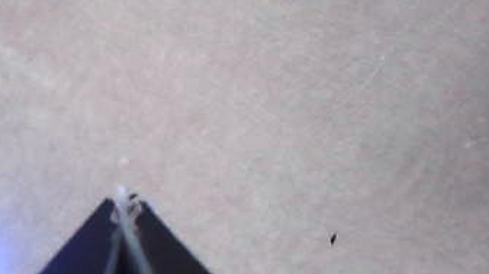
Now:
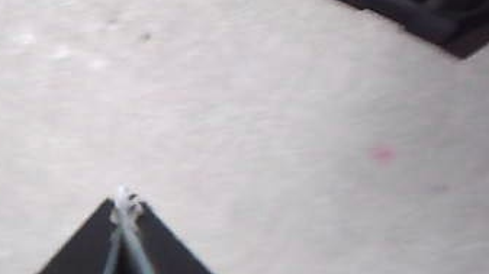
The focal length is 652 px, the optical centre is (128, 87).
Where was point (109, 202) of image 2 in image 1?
on the gripper
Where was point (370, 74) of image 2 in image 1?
out of view
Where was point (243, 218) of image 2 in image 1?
[372, 152]
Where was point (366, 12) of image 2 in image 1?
out of view
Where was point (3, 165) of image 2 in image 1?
[127, 74]
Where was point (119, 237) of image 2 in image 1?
on the gripper
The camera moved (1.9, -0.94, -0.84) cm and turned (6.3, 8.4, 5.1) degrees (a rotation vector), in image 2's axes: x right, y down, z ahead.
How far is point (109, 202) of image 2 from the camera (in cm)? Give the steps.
Match in image 1: it moves with the camera, so can't triangulate
Estimated depth ≈ 12.8 cm
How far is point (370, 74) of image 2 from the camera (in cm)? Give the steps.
Match in image 1: out of view, so can't triangulate
Estimated depth ≈ 40.7 cm
